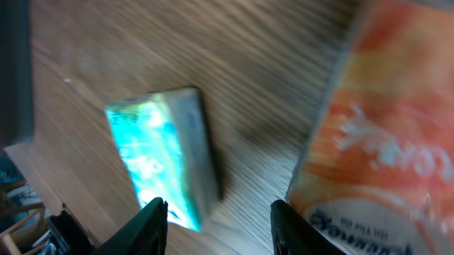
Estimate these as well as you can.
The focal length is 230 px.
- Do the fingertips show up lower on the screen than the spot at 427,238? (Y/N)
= N
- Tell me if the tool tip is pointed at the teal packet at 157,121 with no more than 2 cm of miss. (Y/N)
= N
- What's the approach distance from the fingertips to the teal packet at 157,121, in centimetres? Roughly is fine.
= 3
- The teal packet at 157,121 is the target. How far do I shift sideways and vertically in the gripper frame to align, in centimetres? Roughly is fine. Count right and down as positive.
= (-3, -3)
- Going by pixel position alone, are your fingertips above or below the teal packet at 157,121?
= below
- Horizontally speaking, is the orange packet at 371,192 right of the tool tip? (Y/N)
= Y
